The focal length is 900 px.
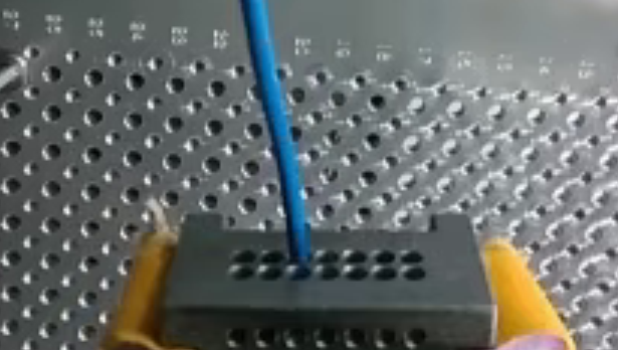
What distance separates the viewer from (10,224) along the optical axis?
0.472 meters

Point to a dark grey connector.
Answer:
[330, 279]

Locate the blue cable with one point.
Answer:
[263, 37]

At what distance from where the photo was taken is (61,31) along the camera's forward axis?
1.429 feet

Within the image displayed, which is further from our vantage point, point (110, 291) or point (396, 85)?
point (110, 291)

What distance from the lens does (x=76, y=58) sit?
1.456ft

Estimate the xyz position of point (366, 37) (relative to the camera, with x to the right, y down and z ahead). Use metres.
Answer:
(0.028, -0.067, 0.437)

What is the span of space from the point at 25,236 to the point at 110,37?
11.5 centimetres

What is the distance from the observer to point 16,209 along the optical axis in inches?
18.35

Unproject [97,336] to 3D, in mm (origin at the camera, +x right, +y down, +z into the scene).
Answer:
(-113, 86, 491)

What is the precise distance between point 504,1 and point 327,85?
0.095m

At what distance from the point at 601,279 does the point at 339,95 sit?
171 millimetres

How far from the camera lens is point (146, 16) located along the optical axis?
0.433 m

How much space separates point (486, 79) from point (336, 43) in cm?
7.7

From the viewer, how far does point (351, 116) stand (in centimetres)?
45.0

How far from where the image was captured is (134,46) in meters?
0.438

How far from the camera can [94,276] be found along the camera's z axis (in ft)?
1.571

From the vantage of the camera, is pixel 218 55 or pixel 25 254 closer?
pixel 218 55
